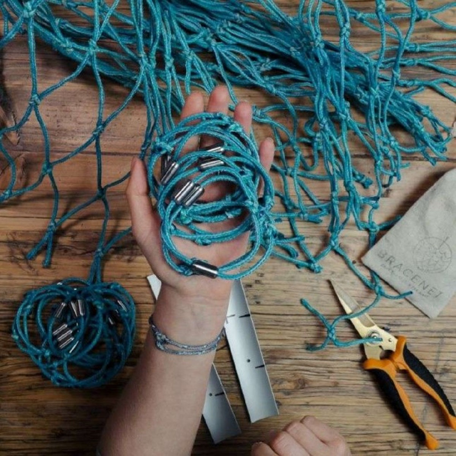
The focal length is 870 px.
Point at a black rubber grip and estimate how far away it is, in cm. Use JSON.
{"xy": [396, 401], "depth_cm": 84.1}
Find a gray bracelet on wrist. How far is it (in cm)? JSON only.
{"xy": [182, 347], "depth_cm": 73.1}
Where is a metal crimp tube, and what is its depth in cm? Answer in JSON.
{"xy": [205, 269], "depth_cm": 67.9}
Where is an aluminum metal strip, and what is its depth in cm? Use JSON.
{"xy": [214, 396], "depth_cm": 84.2}
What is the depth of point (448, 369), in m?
0.858
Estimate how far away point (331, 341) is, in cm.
85.8
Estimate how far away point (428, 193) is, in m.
0.864
